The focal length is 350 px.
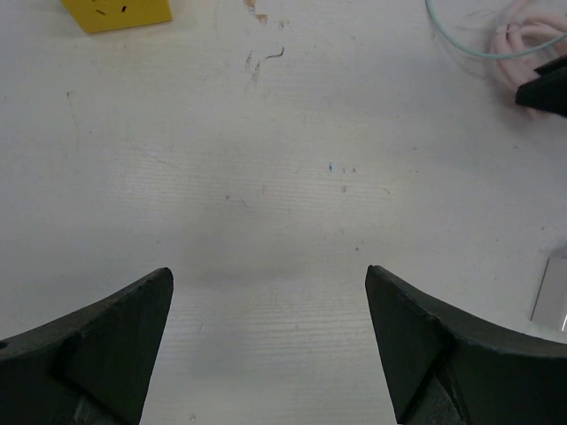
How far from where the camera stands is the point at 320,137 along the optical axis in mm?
253

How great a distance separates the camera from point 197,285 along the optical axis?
23.8cm

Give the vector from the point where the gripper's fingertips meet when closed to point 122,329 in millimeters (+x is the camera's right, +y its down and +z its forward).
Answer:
(-41, 9, -47)

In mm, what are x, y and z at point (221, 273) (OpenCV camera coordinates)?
(-47, 40, 241)

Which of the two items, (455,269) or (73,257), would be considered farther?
(455,269)

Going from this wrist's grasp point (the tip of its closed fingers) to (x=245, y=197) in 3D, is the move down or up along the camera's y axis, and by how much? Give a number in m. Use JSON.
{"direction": "up", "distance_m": 0.037}

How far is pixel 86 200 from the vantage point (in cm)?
22.7

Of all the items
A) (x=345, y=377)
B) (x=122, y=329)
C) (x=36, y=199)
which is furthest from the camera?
(x=345, y=377)

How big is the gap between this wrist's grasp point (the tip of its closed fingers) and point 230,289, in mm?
102

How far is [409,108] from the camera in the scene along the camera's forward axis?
0.871 ft

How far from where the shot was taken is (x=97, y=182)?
228 mm

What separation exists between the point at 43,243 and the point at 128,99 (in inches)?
4.30

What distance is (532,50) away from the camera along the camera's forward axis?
0.906 feet

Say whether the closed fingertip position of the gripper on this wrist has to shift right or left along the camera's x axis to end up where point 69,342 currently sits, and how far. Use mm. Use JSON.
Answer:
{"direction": "left", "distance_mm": 41}

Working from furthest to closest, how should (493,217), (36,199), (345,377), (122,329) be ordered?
(493,217), (345,377), (36,199), (122,329)

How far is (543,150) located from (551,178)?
24 millimetres

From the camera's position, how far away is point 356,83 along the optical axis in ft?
0.848

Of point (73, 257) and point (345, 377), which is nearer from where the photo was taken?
point (73, 257)

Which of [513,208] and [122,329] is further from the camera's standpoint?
[513,208]

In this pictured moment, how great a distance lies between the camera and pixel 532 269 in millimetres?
282

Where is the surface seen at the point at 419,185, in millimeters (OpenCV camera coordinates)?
(101, -23, 266)

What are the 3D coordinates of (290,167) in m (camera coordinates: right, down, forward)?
(0.001, -0.034, 0.249)

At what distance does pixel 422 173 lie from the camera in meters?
0.267

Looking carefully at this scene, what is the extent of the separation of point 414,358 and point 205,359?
0.178 metres

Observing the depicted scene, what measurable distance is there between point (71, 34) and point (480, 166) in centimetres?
31.3

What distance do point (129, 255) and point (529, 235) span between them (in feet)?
1.016

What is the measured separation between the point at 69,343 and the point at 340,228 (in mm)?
199
